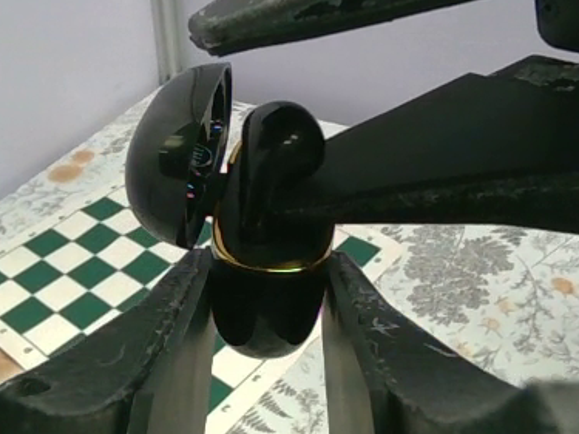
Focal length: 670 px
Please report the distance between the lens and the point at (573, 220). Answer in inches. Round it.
around 4 in
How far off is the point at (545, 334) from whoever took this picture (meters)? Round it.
around 0.59 m
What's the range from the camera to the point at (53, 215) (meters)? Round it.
around 0.73 m
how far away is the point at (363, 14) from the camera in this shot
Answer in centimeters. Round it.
around 10 cm
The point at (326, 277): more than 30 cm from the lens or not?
no
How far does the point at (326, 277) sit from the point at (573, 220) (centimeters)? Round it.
around 5 cm
